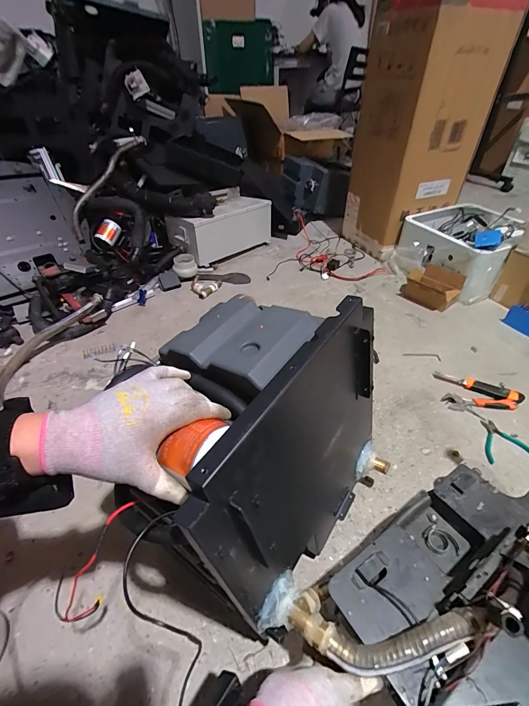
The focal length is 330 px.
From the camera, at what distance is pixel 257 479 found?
347 mm

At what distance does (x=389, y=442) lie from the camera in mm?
800

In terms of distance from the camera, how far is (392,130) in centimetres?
132.4

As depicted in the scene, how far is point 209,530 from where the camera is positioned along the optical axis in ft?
0.980

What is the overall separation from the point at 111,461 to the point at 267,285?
1135 millimetres

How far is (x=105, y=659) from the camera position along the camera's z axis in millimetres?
511

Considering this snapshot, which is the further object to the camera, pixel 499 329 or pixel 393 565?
pixel 499 329

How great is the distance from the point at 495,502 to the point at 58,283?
138.8 centimetres

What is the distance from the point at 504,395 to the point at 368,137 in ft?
4.055

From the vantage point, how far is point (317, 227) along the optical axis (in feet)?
6.276

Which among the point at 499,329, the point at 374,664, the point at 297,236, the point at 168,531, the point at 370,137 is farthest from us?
the point at 297,236

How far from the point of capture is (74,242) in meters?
1.284

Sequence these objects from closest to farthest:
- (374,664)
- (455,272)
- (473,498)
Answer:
(374,664) < (473,498) < (455,272)

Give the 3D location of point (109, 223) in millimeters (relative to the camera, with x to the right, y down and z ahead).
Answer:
(-618, -518, 1324)

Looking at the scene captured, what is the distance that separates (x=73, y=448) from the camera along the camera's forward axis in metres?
0.294

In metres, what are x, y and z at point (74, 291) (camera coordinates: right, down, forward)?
(-0.682, -0.219, 1.192)

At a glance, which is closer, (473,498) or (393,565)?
(393,565)

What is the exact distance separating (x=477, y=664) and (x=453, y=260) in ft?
3.957

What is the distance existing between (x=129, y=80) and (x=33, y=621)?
196.7 cm

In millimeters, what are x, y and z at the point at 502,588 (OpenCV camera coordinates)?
(321, 317, 447)

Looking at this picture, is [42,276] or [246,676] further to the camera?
[42,276]

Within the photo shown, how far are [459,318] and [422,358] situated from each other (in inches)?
11.29

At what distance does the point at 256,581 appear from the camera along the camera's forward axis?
39.6 centimetres
